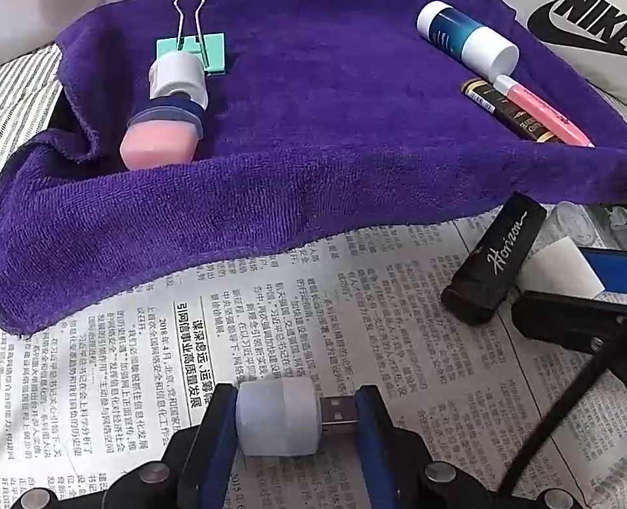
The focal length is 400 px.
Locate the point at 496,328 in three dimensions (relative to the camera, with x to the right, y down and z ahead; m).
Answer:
(0.073, 0.028, 0.146)

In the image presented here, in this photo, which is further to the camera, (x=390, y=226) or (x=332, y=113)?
(x=332, y=113)

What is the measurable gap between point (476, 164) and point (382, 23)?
7.71 inches

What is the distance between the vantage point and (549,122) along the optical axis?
22.5cm

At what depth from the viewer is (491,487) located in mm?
107

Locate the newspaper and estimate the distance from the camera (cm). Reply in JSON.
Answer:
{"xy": [145, 364], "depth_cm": 12.5}

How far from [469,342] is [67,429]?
148mm

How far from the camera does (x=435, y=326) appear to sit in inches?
5.71

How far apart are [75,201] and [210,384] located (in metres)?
0.08

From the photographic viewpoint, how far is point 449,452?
0.381 feet

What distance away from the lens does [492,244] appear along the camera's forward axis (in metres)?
0.16

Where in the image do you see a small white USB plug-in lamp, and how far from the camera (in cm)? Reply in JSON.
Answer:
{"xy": [276, 420], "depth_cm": 10.0}

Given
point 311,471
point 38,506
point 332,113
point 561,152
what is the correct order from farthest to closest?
point 332,113, point 561,152, point 311,471, point 38,506

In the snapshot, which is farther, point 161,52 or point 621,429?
point 161,52

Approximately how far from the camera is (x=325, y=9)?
0.881 ft

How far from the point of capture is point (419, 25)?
0.891 ft

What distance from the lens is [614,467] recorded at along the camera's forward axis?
11.1 centimetres

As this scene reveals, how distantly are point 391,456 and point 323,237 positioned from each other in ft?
0.31

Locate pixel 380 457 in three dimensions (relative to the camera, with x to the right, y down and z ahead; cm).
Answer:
(1.6, 4.6, 8.3)
